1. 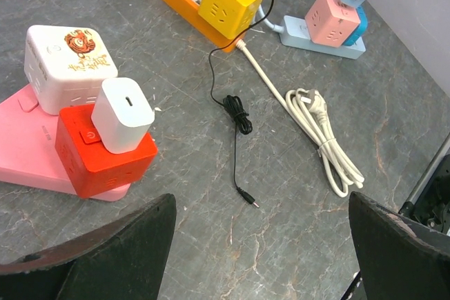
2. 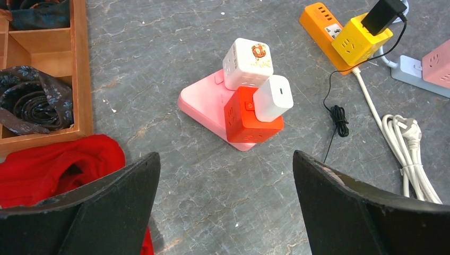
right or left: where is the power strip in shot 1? Right
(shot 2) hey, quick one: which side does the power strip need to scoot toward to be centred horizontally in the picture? Left
